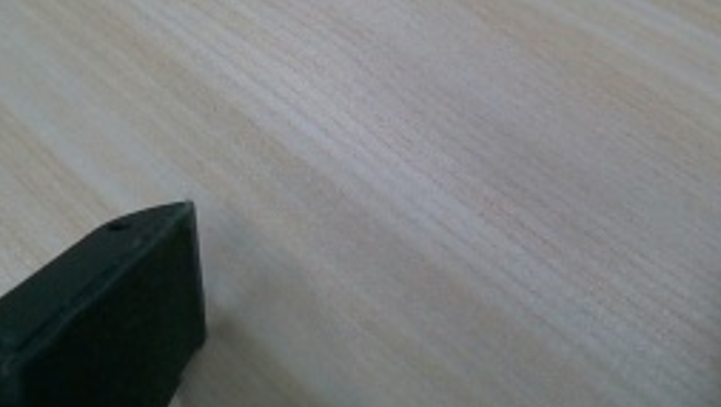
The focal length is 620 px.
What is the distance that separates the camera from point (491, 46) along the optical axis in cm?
12.2

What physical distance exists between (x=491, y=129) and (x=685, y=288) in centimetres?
4.4

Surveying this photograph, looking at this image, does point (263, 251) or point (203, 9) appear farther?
point (203, 9)

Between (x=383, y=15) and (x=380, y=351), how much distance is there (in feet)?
0.227

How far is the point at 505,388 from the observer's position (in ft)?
0.309

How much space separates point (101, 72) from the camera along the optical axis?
5.09 inches

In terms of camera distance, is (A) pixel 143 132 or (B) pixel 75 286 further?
(A) pixel 143 132

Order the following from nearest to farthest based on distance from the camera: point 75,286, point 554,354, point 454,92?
1. point 75,286
2. point 554,354
3. point 454,92

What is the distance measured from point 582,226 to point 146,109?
0.279 feet

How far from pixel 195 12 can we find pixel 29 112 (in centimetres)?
3.7

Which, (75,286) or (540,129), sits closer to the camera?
(75,286)

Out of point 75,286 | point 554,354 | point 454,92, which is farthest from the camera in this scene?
point 454,92

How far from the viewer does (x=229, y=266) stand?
0.108m

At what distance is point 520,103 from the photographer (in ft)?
0.379

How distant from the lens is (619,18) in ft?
0.398

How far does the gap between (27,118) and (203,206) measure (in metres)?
0.042

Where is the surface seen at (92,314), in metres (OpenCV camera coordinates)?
(-0.026, 0.011, 0.064)

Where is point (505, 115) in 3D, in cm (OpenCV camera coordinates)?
(2.8, -1.7, 11.5)

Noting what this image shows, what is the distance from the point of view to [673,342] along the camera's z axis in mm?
94

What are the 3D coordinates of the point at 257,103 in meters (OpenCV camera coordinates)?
(-0.019, -0.019, 0.122)

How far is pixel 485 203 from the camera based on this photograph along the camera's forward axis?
0.108 meters

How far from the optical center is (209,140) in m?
0.120
